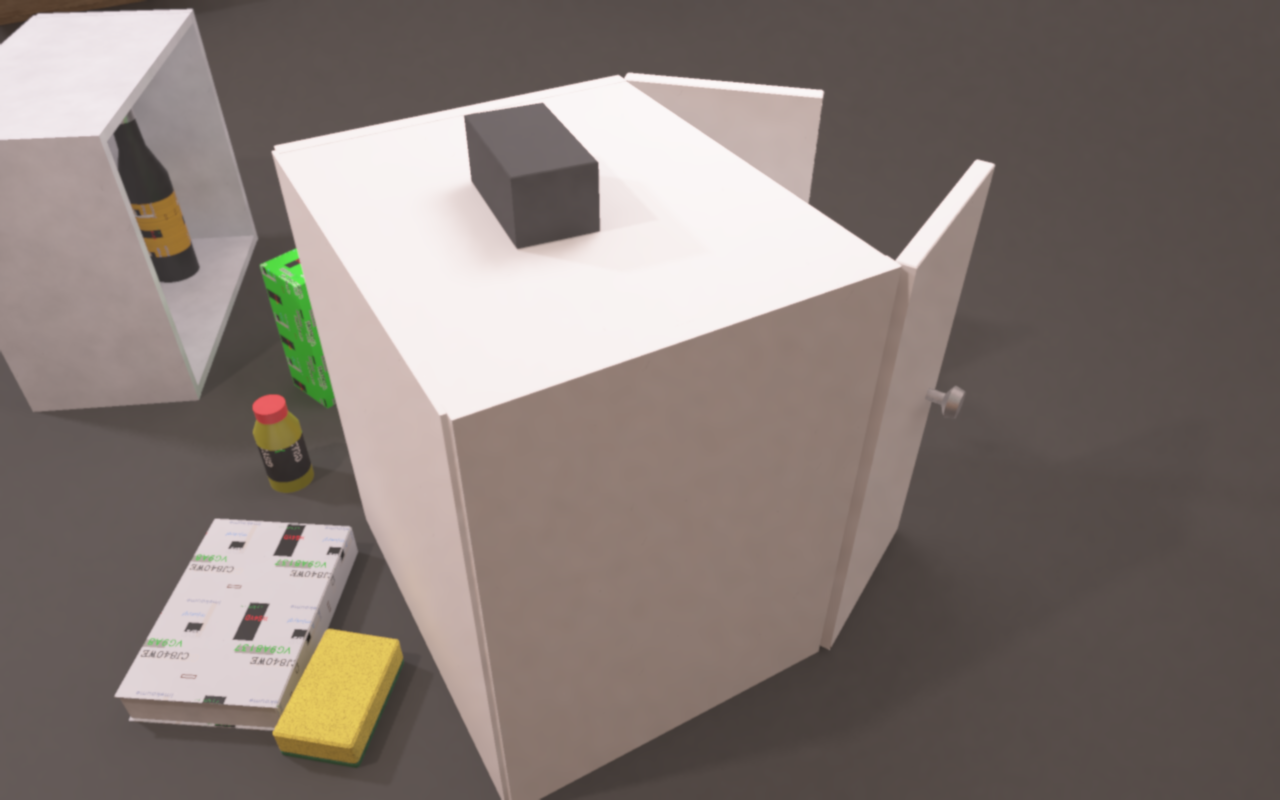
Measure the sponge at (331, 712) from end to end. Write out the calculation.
Real size ~ 10.3 cm
Edge pixels: (312, 759), (365, 635)
Apparent size = sqrt((365 - 312)**2 + (759 - 635)**2) = 135 px
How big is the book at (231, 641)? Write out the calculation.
Real size ~ 19.3 cm
Edge pixels: (188, 724), (293, 524)
Apparent size = sqrt((293 - 188)**2 + (724 - 524)**2) = 226 px
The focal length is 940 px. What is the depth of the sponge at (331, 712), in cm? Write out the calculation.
Depth = focal length * real size / apparent size = 940 * 10.3 / 135 = 71.7 cm
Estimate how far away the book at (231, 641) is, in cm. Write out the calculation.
Depth = focal length * real size / apparent size = 940 * 19.3 / 226 = 80.3 cm
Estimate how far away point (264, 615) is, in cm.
80.5
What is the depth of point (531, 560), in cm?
55.2
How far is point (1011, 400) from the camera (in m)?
1.092
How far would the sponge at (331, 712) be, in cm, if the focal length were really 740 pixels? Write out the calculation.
Depth = focal length * real size / apparent size = 740 * 10.3 / 135 = 56.5 cm
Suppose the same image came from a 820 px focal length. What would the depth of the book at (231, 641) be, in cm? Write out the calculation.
Depth = focal length * real size / apparent size = 820 * 19.3 / 226 = 70.0 cm
